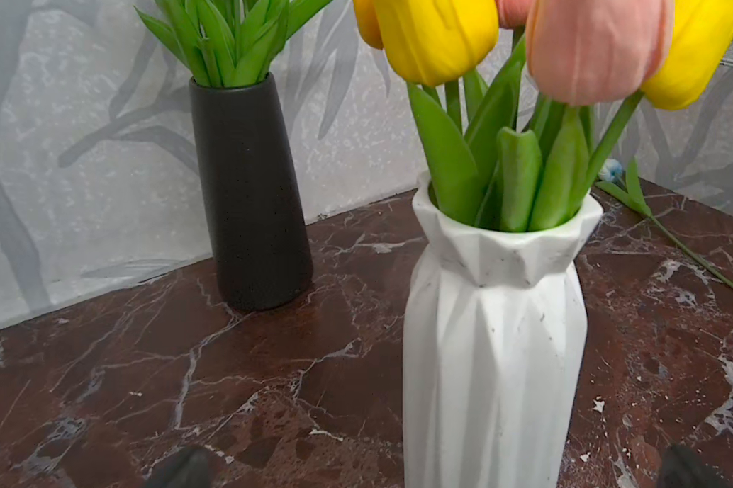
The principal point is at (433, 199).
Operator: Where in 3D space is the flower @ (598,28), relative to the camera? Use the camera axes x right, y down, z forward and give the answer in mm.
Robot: [38, -37, 109]
